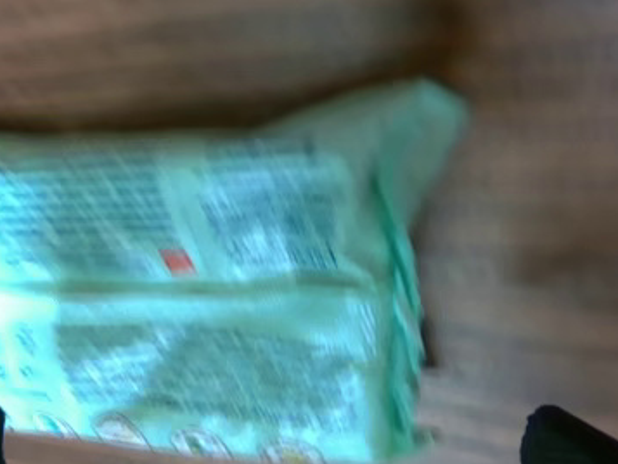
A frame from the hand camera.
What is the depth value of the surface at column 206, row 393? Measure in cm. Just the number.
10.9
The surface at column 165, row 210: more than 4cm from the lens or not? True or false?
true
What's the distance to the surface at column 298, row 376 from the camera position? Measure in cm. Just the number.
10.2
What is the direct line distance between the surface at column 485, row 213 and the surface at column 492, row 457? Measure in cm. Just the number.
6.5
